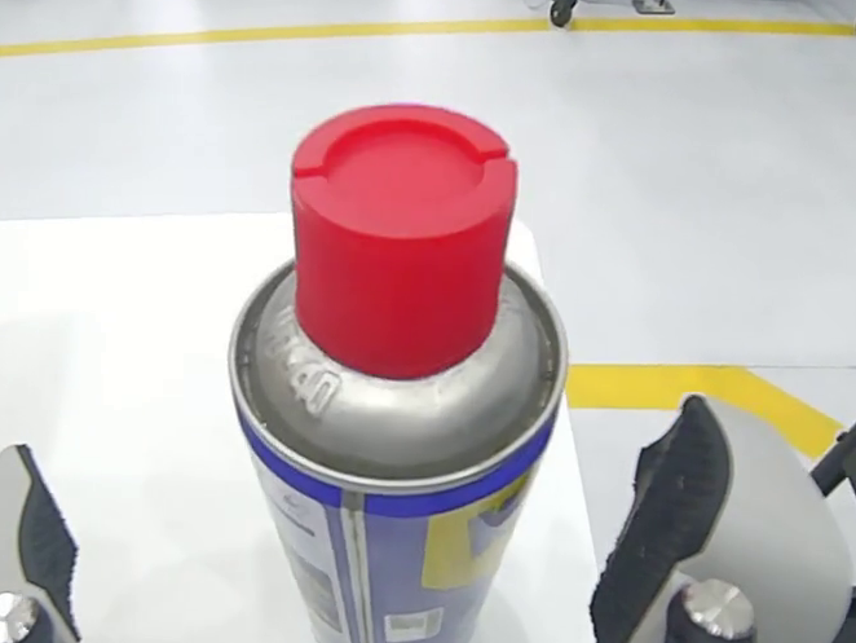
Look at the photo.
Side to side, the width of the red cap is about 31 millimeters.
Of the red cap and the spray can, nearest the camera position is the red cap.
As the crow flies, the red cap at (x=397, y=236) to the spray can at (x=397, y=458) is 37 millimeters.
